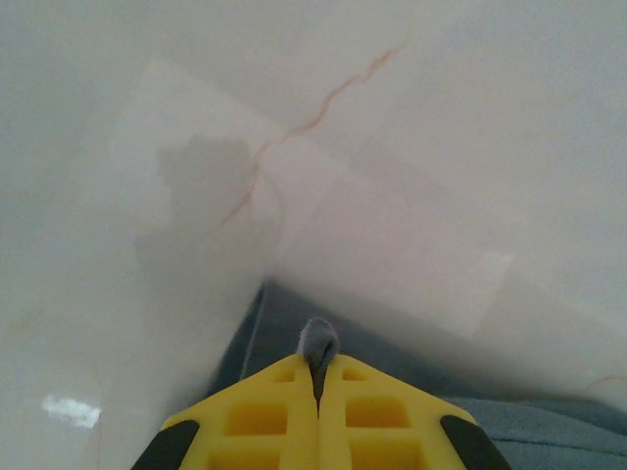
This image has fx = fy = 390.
Q: distance between the thin brownish vein seen at x=315, y=119 and the spot at pixel x=295, y=105?
0.9 centimeters
What depth does the camera see the thin brownish vein seen at x=315, y=119 at?
14.7 centimeters
The spot at pixel x=295, y=105 is it farther from camera than the spot at pixel x=525, y=65?
No
Range to the spot at pixel x=22, y=353?
13.3 centimeters
Depth of the spot at pixel x=440, y=30 from the viewer?
15.5 centimeters
Which one is more distant from the lens: the spot at pixel x=499, y=97 or the spot at pixel x=21, y=158?
The spot at pixel x=499, y=97
What distance is the spot at pixel x=59, y=183 from the camera at?
12.8 centimeters
